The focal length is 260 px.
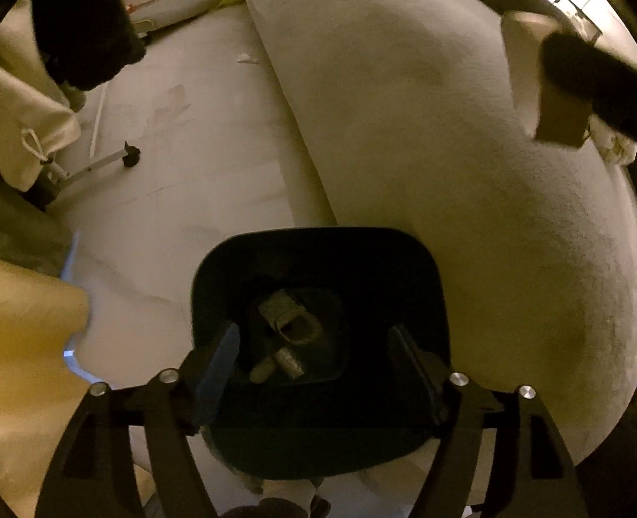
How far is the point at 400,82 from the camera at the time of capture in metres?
0.191

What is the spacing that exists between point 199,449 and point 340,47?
70.8 cm

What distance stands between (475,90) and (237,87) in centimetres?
64.0

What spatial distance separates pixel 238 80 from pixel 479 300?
74.1 cm

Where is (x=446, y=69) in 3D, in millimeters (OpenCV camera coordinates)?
(103, -150, 148)

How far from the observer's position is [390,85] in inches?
7.97

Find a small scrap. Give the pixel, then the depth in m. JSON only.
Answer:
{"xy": [246, 58], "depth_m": 0.597}

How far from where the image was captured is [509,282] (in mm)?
151

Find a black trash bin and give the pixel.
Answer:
[399,270]

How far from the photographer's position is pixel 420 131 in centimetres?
19.2

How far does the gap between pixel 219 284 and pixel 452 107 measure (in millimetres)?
233

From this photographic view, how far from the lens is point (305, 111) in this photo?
408 millimetres

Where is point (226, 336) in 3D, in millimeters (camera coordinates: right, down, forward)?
(-36, 31, 95)

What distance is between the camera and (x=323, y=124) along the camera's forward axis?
0.358m

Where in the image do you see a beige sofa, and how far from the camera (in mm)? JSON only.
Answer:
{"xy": [441, 147], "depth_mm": 178}

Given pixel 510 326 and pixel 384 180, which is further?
pixel 384 180

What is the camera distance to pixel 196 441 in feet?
1.242

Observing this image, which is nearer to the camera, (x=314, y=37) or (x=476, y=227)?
(x=476, y=227)

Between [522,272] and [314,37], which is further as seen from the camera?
[314,37]

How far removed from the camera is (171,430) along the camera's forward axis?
47mm
